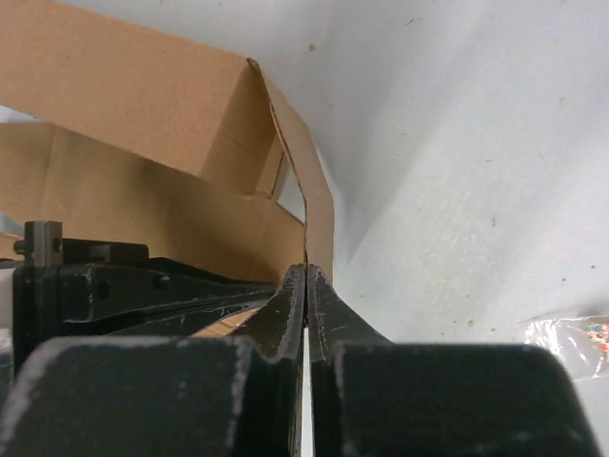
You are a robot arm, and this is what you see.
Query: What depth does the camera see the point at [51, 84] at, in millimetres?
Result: 155
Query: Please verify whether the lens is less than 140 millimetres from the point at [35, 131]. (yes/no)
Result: no
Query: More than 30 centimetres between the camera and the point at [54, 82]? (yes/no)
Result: no
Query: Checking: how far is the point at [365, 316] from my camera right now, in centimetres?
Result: 23.8
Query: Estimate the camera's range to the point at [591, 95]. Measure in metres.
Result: 0.195
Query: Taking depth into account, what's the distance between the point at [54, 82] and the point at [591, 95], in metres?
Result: 0.258
